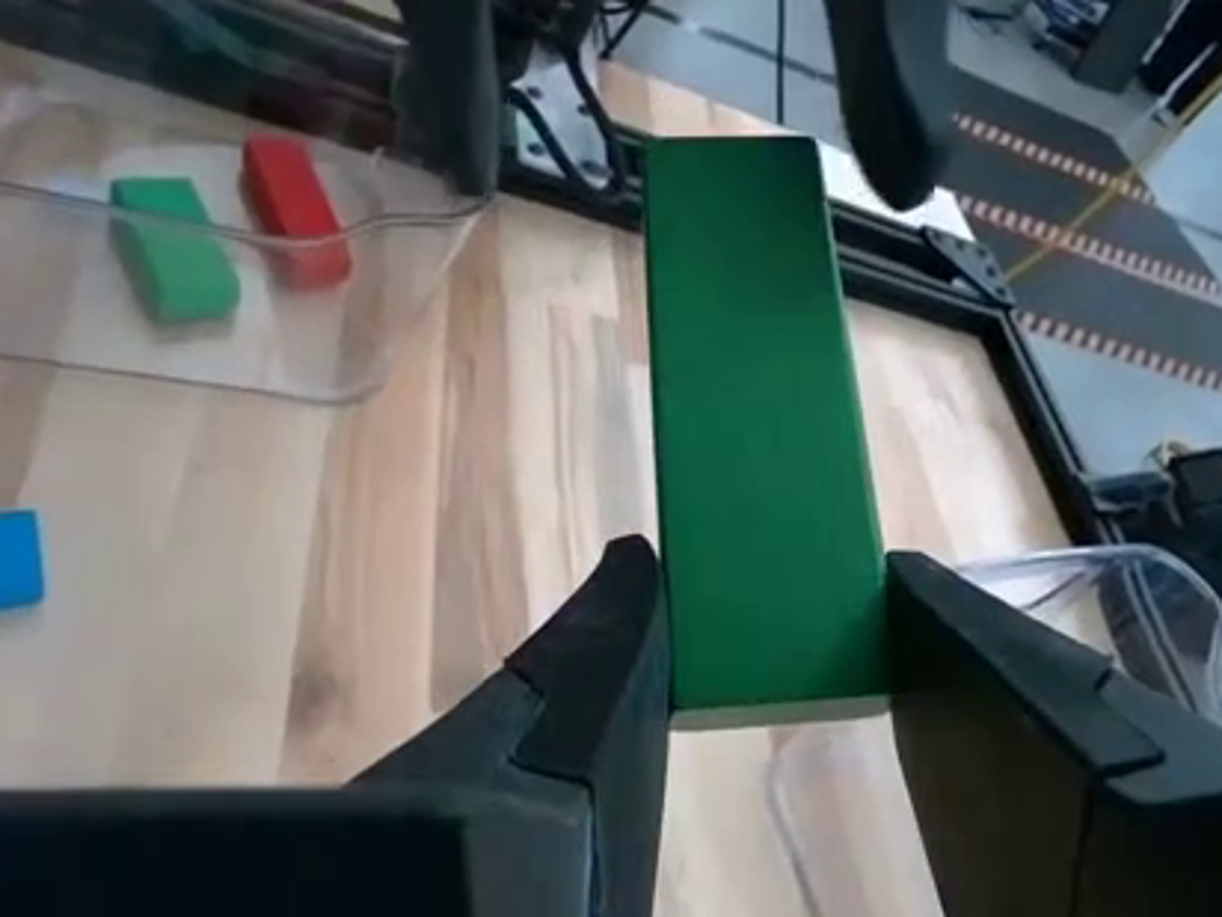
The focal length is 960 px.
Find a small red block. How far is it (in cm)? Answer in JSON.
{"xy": [289, 197], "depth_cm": 40.7}
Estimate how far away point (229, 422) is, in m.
0.346
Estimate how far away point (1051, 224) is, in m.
3.346
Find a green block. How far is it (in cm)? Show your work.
Position in the image: (769, 508)
Endpoints: (656, 435), (863, 418)
Size in pixels = √((863 − 656)² + (435 − 418)²) = 208 px
Actual size ≈ 2.4 cm
Depth = focal length × actual size ÷ size in pixels = 960 × 2.4 ÷ 208 = 11.1 cm
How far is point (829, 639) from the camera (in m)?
0.100
